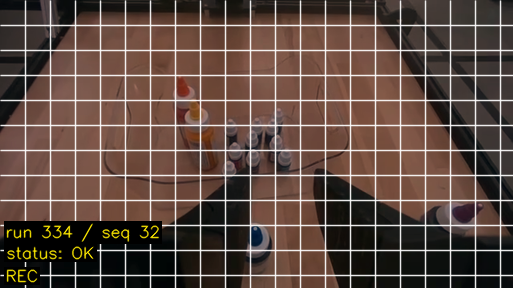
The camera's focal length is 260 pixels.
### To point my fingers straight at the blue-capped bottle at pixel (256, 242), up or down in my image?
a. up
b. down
b

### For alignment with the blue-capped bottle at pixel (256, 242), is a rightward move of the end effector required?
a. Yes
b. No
b

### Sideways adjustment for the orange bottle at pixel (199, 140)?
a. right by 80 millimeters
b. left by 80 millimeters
b

